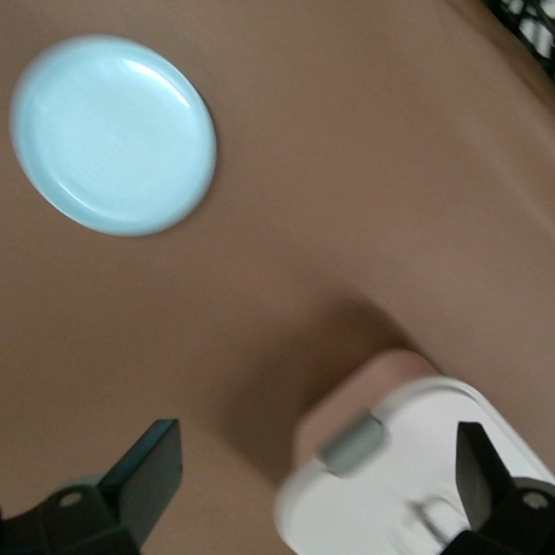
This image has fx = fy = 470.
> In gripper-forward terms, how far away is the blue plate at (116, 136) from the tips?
About 32.3 cm.
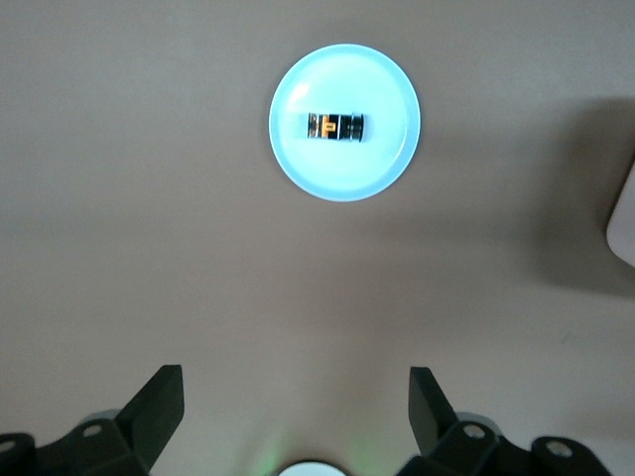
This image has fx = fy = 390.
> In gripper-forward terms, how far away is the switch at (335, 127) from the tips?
About 30.8 cm.
